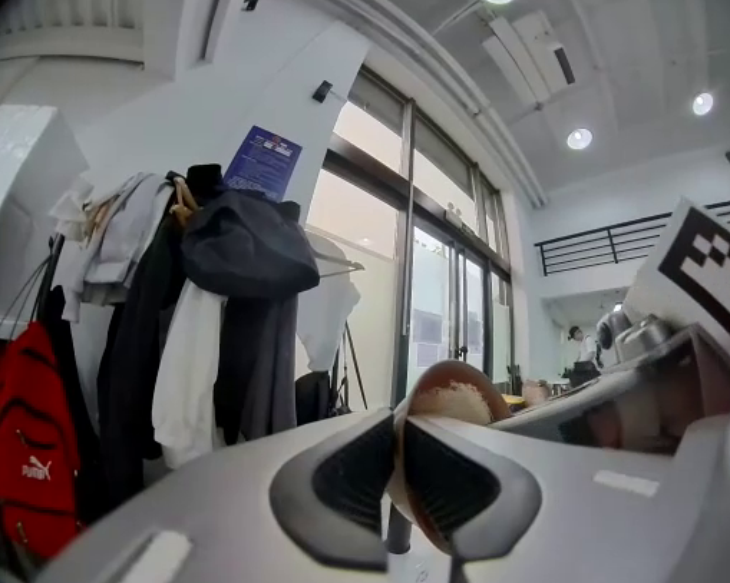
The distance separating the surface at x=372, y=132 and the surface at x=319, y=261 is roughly 2074 mm.
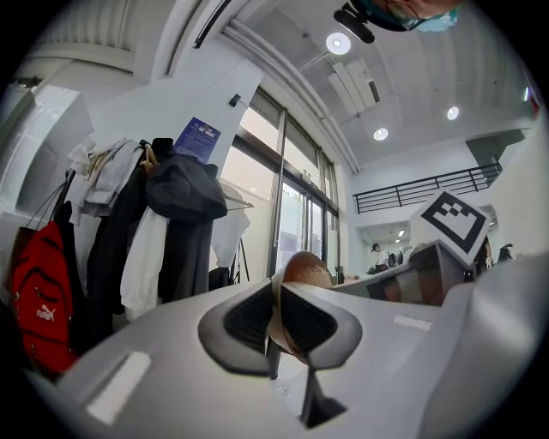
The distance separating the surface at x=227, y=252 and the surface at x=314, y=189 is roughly 2494 mm.
